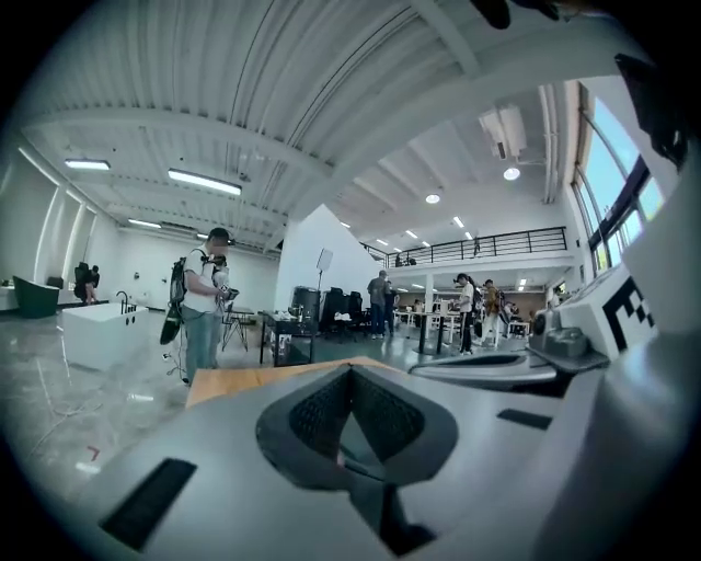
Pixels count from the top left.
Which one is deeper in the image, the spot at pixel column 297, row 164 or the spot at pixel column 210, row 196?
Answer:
The spot at pixel column 210, row 196.
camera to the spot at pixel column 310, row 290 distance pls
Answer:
3.53 m.
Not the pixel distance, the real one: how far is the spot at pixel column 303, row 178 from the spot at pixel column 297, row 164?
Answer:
0.54 m.
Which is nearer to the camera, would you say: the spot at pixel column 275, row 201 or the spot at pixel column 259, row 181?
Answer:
The spot at pixel column 259, row 181.
